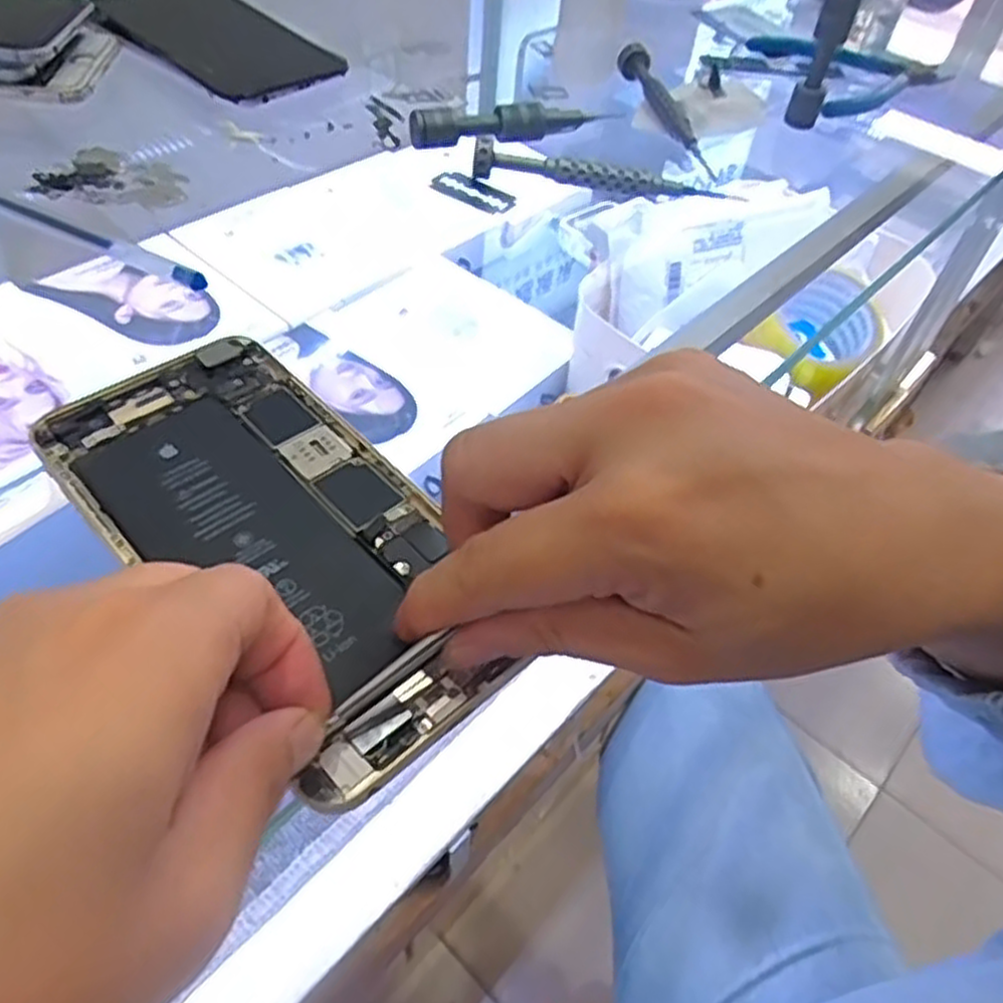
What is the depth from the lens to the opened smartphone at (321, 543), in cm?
21.8
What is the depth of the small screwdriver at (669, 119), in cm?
41.8
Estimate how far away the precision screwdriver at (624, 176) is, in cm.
36.0
